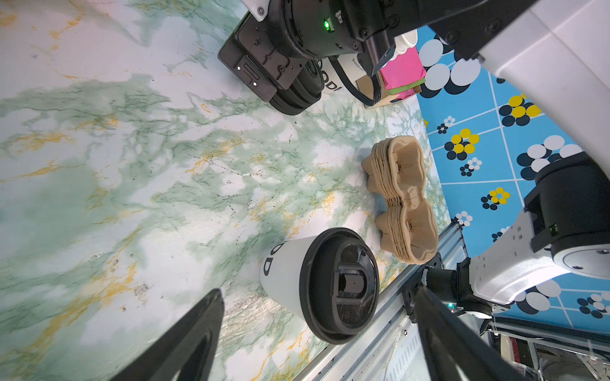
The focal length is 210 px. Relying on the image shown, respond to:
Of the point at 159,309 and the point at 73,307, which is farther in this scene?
the point at 159,309

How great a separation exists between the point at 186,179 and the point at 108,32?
148 millimetres

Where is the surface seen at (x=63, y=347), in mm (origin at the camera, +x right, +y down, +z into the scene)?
(-183, 115, 154)

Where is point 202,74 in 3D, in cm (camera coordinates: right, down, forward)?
(-14.0, -11.5, 25.7)

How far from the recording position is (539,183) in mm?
240

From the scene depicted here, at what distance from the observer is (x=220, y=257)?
9.08 inches

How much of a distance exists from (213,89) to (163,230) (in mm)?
161

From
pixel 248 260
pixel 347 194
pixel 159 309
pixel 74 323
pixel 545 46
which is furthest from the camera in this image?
pixel 347 194

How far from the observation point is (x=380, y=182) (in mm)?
375

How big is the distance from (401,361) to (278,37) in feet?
1.666

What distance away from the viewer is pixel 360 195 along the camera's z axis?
16.12 inches

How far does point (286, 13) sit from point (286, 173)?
183mm

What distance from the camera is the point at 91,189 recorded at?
0.583ft

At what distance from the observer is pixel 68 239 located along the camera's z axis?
165 mm

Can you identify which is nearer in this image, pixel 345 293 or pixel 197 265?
pixel 345 293

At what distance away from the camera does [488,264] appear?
0.998ft

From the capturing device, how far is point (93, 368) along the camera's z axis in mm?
161
